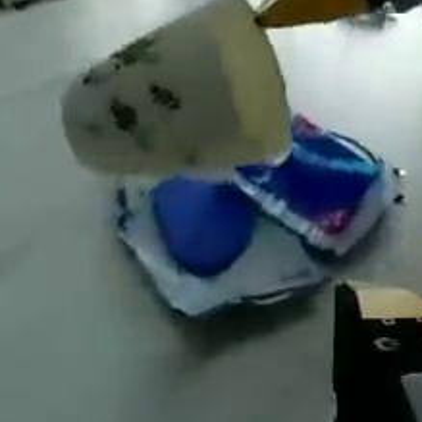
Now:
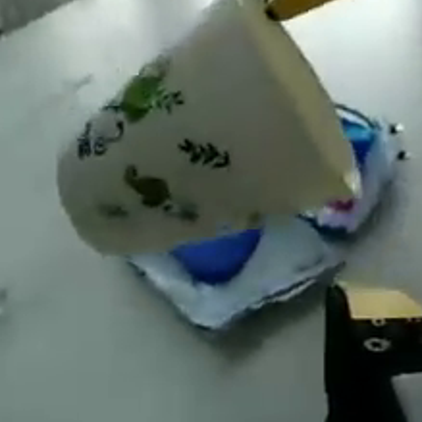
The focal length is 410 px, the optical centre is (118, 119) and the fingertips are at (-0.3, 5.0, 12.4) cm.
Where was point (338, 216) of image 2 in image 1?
[327, 239]
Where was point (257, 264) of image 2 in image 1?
[242, 266]
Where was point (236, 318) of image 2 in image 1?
[213, 312]
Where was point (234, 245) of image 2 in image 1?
[223, 242]
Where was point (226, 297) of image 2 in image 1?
[207, 290]
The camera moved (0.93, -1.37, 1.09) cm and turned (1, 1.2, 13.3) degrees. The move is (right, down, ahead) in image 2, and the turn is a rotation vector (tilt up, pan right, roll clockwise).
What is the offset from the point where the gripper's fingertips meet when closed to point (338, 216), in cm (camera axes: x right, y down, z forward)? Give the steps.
In image 1: (327, 239)
Lens distortion: too large to triangulate
Estimated depth ≈ 25.4 cm
Right of the camera ≈ 15.6 cm
Down from the camera ≈ 6.9 cm
Offset = (right, down, depth) − fingertips = (15.6, 6.9, 25.4) − (-0.3, 5.0, 12.4) = (15.9, 1.9, 13.0) cm
Between the fingers? no
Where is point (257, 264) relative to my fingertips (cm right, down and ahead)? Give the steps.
In image 1: (242, 266)
Lens distortion: too large to triangulate
Estimated depth ≈ 26.1 cm
Right of the camera ≈ 9.7 cm
Down from the camera ≈ 10.1 cm
Offset = (right, down, depth) − fingertips = (9.7, 10.1, 26.1) − (-0.3, 5.0, 12.4) = (10.0, 5.1, 13.7) cm
Between the fingers? no
